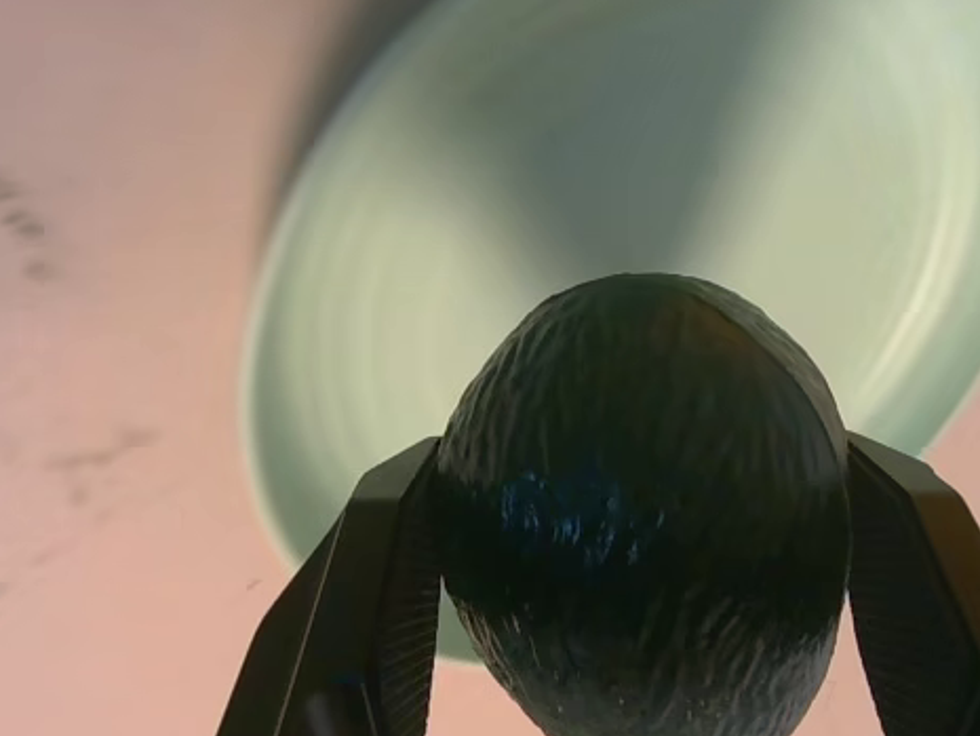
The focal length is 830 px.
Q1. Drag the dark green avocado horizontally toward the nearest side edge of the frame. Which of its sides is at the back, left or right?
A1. left

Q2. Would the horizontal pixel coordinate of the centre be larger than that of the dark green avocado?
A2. no

